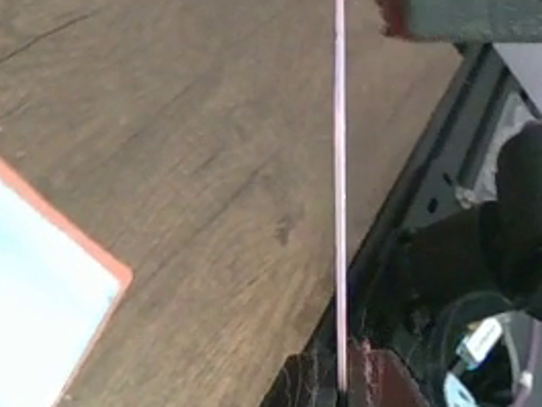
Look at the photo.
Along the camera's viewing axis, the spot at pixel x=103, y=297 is 13 in out.
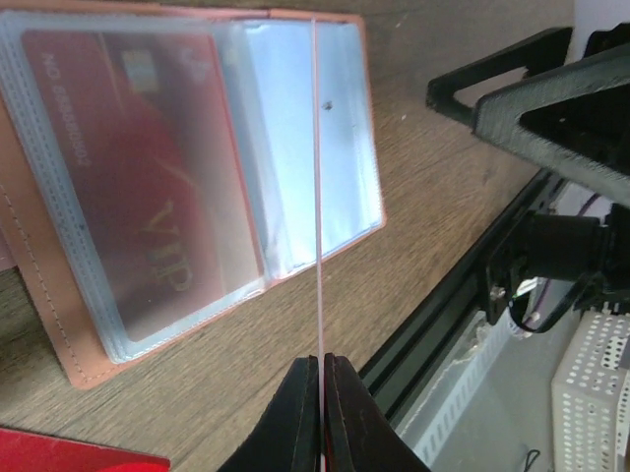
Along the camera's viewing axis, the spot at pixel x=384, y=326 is 9 in out.
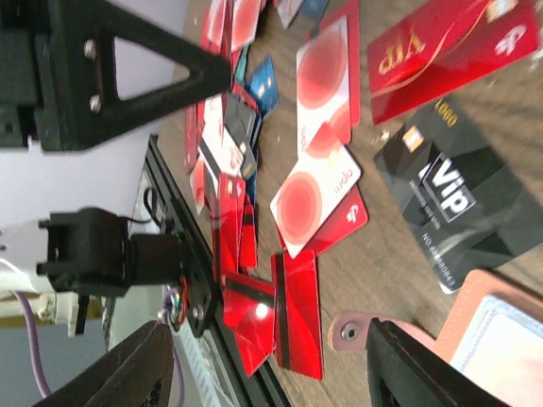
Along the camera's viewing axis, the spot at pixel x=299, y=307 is 10 in out.
